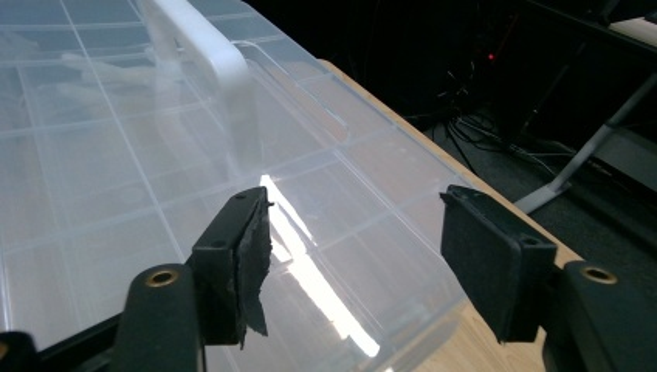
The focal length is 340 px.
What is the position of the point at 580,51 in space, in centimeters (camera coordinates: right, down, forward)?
(109.0, -58.1, 143.6)

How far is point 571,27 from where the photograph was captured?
85.0 cm

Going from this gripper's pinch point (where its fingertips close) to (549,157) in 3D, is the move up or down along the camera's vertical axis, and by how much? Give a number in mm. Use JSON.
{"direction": "up", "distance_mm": 156}

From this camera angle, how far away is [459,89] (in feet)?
5.737

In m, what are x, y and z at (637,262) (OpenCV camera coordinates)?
(1.195, 0.292, 1.287)

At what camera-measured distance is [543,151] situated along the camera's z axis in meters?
1.712

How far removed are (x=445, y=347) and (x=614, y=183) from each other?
6.065 feet

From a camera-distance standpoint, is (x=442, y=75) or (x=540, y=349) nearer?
(x=540, y=349)

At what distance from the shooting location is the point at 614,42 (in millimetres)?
792

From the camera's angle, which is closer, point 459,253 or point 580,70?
point 459,253

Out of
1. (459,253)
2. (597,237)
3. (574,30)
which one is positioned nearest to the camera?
(459,253)

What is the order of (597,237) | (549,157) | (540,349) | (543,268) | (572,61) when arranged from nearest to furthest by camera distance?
(543,268), (540,349), (597,237), (572,61), (549,157)

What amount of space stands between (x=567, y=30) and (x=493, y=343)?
0.909 meters

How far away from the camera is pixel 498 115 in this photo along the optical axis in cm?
176.6

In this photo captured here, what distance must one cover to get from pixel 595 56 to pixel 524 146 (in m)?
0.477

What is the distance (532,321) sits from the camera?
0.241 feet

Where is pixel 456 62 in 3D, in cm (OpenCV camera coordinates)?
(59.8, -57.5, 155.0)

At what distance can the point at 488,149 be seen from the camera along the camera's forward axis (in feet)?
5.536

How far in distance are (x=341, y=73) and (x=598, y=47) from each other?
682 mm

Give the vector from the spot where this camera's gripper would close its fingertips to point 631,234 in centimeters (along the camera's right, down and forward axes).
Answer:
(126.2, 19.2, 128.2)

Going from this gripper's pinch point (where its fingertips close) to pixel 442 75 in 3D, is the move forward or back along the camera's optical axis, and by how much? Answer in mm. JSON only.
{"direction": "forward", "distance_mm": 1389}

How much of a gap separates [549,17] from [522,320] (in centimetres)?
108.6

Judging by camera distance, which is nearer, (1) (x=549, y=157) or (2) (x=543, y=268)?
(2) (x=543, y=268)

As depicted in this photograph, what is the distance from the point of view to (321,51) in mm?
1430

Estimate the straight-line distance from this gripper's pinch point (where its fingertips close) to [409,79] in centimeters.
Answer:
160.8

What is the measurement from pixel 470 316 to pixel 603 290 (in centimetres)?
28.5

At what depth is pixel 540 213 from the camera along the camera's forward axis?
4.579 feet
